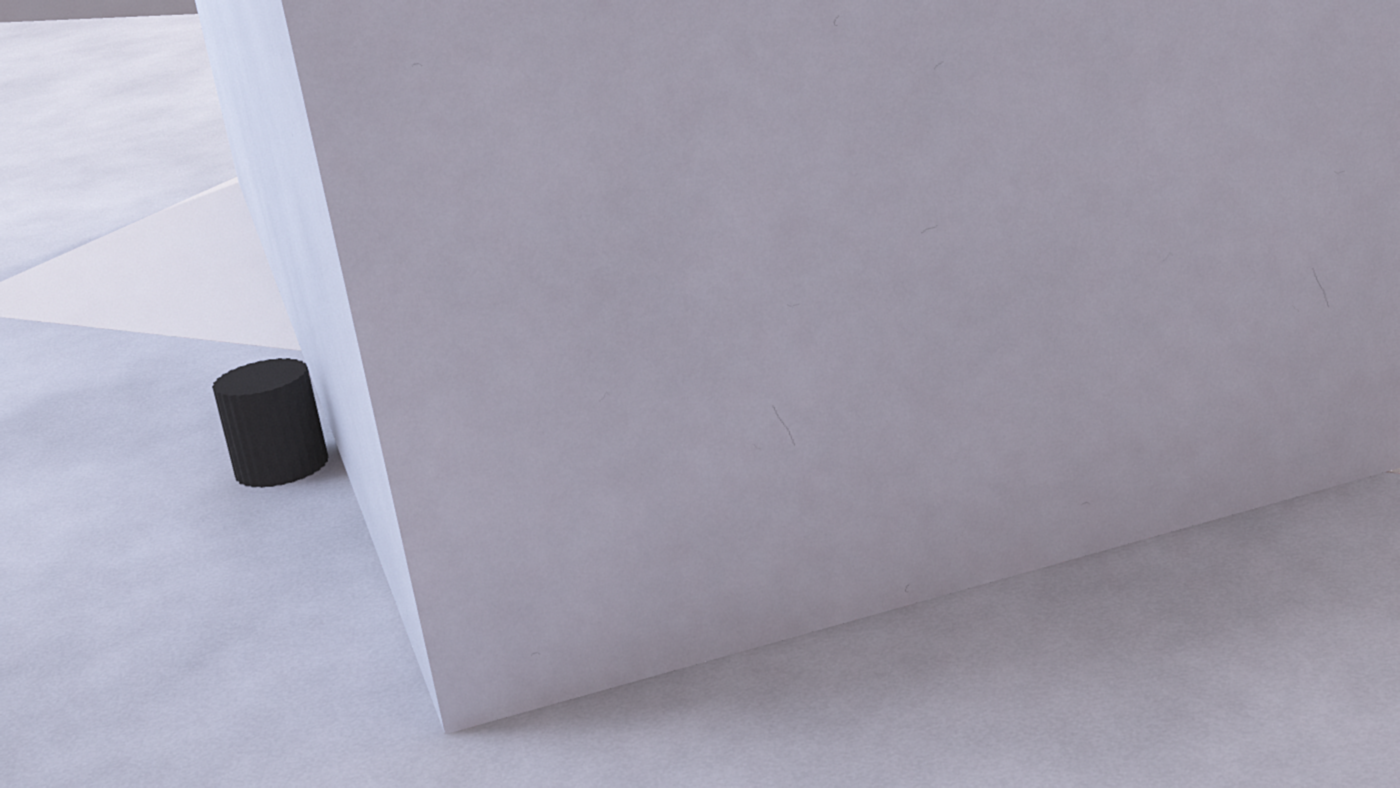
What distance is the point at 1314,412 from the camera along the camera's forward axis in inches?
15.23

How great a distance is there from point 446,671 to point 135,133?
1.674ft

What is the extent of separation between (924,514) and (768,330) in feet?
0.15

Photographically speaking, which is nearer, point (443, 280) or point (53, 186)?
point (443, 280)

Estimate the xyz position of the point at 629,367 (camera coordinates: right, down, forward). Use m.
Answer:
(-0.011, -0.004, 0.346)

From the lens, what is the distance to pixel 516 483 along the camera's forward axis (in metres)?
0.35

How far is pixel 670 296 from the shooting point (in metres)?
0.34

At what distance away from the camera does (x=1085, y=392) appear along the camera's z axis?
0.37 m

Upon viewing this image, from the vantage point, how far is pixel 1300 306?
0.38 meters

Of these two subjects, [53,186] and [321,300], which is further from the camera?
[53,186]

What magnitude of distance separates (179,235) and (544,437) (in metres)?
0.36

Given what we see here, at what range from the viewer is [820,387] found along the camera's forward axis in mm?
357

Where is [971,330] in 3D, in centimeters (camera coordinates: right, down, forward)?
(4.6, -1.1, 36.1)

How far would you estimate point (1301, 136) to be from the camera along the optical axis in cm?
36.7

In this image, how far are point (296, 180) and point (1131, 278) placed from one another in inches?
5.89

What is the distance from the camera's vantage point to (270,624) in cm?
40.6
